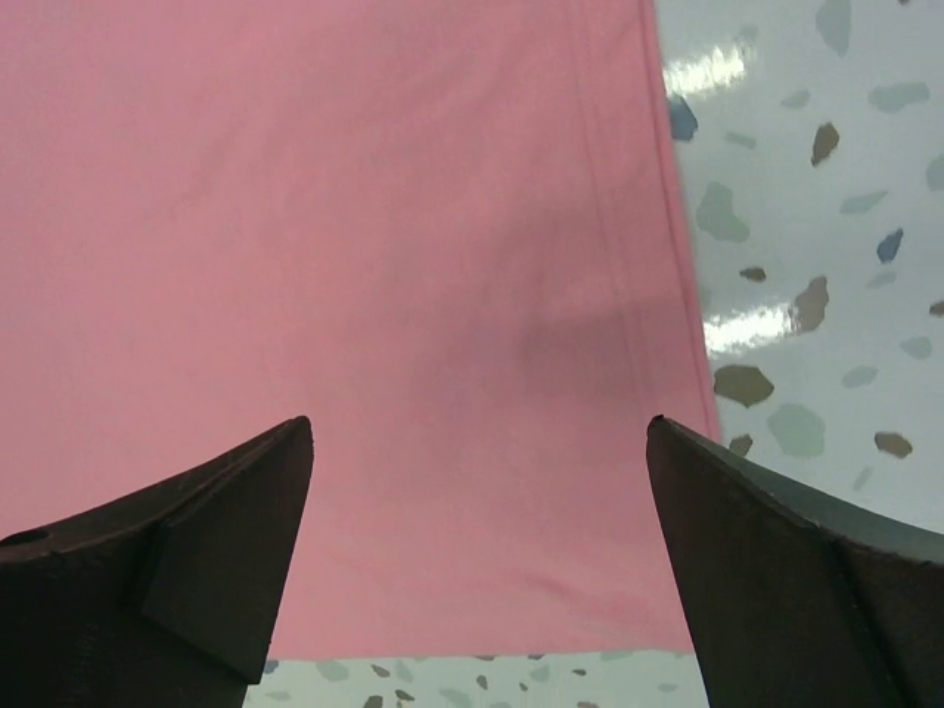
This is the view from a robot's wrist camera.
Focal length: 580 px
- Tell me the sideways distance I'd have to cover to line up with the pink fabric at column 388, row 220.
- 3.5 centimeters left
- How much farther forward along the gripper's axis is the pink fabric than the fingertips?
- roughly 10.2 centimeters
